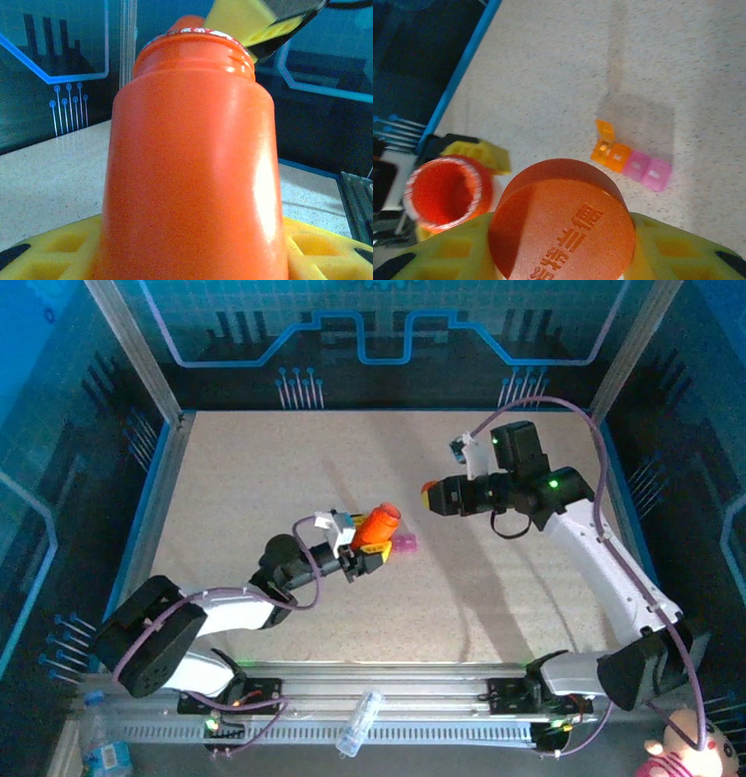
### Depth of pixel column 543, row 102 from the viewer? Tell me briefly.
I'd estimate 47.1 cm.

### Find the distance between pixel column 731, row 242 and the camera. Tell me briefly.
About 26.2 cm.

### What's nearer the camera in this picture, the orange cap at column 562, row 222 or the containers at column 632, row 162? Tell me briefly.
Looks like the orange cap.

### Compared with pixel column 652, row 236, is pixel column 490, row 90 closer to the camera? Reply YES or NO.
NO

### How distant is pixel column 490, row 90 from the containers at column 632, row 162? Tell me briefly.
Just about 41.2 cm.

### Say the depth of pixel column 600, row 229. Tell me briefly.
It's about 7.5 cm away.

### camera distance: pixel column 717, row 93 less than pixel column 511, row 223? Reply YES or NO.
NO

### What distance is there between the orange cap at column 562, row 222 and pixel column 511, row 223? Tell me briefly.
Straight line: 1.7 cm.

